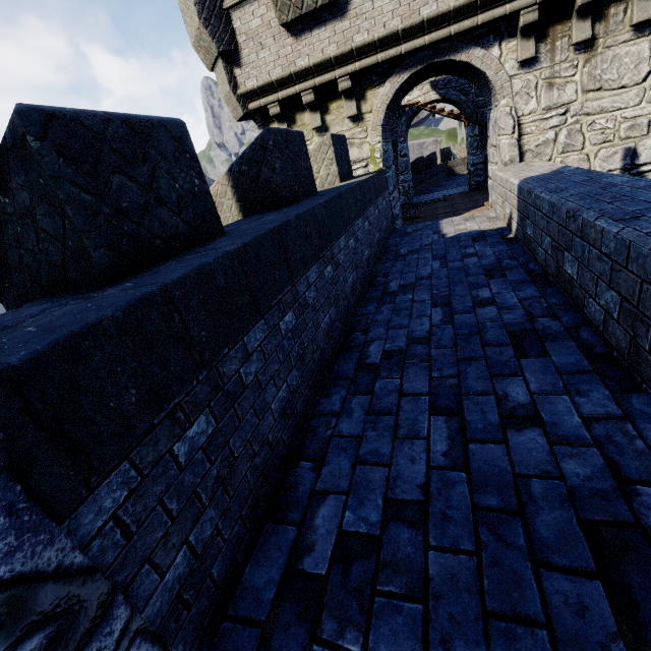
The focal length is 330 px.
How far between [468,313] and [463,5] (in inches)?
281

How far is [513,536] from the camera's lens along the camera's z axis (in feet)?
5.82

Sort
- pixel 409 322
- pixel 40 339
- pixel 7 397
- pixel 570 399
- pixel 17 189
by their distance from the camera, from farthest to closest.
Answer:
pixel 409 322 > pixel 570 399 > pixel 17 189 > pixel 40 339 > pixel 7 397

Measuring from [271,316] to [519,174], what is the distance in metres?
6.45

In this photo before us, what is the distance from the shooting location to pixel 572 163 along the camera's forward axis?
7.89 m

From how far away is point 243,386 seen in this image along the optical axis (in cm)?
219

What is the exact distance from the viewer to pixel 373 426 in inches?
108

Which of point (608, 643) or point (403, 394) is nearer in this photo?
point (608, 643)

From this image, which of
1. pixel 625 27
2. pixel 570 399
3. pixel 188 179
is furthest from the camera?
pixel 625 27

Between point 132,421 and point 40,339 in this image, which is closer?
point 40,339

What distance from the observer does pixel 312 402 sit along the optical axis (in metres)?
3.21

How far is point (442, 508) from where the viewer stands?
2008 mm

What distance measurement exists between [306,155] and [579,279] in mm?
4207

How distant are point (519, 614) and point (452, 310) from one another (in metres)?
3.30

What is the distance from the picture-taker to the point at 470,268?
5.45m

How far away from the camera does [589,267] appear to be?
318cm

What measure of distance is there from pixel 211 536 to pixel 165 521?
0.38 metres

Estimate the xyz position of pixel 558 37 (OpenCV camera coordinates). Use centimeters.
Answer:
(500, -617, 696)

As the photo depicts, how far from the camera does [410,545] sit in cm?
188

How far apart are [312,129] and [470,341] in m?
8.10

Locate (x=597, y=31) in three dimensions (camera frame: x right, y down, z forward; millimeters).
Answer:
(5659, -6124, 6770)

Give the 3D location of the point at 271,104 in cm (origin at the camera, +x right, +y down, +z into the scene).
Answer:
(-147, -599, 881)

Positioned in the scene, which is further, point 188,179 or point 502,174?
point 502,174
